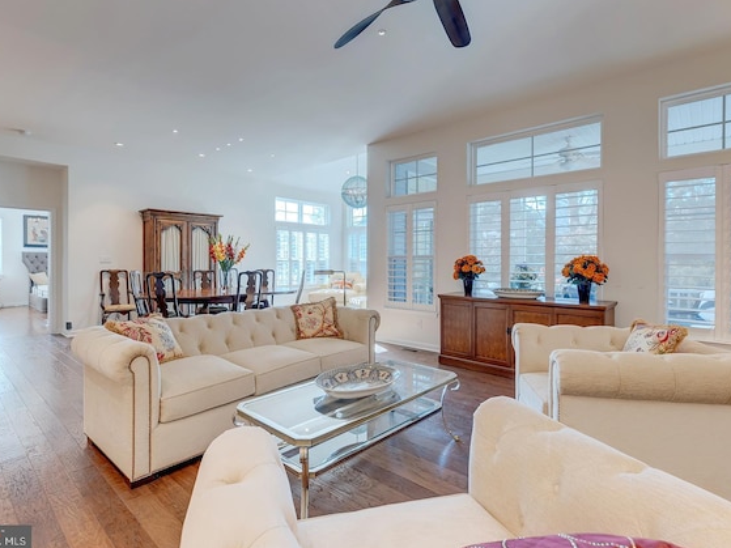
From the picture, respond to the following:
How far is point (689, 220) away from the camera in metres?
3.58

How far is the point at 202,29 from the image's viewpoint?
300 centimetres

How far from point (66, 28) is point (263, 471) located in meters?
3.75

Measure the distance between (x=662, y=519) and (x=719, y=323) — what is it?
3771 mm

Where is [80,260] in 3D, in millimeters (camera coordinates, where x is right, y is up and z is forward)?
(-4460, 203, 5951)

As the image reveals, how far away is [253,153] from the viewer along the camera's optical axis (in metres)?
6.35

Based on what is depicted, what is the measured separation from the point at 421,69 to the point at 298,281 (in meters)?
6.58

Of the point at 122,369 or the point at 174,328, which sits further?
the point at 174,328

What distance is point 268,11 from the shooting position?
280 centimetres

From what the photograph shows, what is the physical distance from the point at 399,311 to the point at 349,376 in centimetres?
321

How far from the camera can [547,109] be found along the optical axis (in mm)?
4376

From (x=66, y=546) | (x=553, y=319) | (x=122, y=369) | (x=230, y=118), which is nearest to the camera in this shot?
(x=66, y=546)

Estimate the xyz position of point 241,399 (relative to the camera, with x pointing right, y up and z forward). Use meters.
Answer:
(-0.82, -0.83, 2.53)

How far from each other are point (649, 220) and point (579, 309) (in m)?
1.11

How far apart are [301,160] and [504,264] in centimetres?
399

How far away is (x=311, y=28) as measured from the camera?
302 centimetres

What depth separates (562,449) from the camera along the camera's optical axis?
96cm

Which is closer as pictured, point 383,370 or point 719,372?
point 719,372

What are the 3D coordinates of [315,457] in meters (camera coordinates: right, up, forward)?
(-0.27, -0.99, 2.08)

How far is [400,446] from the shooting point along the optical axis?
2588mm

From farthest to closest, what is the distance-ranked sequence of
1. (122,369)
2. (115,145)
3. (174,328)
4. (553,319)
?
(115,145), (553,319), (174,328), (122,369)

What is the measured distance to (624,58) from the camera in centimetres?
352

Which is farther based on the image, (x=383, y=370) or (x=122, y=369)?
(x=383, y=370)
